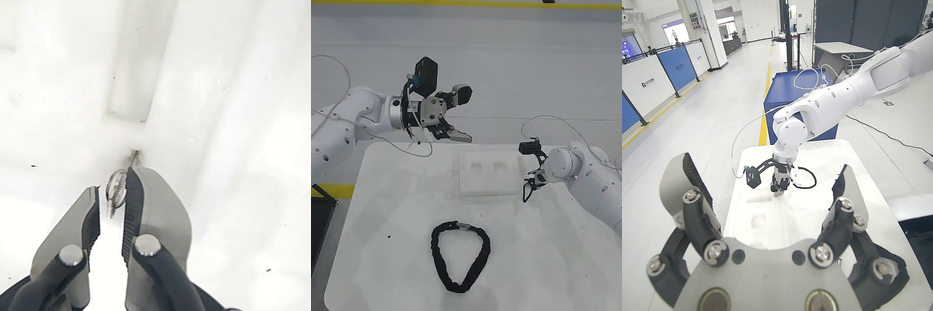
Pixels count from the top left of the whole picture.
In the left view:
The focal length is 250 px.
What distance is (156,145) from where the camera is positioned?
0.450 feet

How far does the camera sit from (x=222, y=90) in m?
0.126

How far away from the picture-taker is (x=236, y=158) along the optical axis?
142 mm

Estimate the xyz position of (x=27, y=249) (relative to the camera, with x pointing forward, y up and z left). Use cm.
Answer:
(21.2, -8.7, 12.0)

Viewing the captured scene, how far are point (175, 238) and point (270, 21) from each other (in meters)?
0.098

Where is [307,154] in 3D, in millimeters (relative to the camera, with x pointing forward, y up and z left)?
(171, 0, -95)

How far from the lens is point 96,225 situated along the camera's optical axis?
0.107 meters

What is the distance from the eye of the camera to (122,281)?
0.221m

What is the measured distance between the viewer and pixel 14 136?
13.6cm

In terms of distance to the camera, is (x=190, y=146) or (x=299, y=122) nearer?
(x=190, y=146)

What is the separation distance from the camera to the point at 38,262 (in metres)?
0.080

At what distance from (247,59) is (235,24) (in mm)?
15

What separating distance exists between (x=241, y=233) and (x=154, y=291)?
0.141 metres

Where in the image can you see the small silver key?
(116,193)

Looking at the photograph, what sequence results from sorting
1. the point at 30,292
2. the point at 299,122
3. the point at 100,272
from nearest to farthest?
the point at 30,292 → the point at 299,122 → the point at 100,272

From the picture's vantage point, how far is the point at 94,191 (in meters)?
0.117

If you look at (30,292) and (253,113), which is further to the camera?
(253,113)

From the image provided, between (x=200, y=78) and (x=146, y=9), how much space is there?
0.127 ft
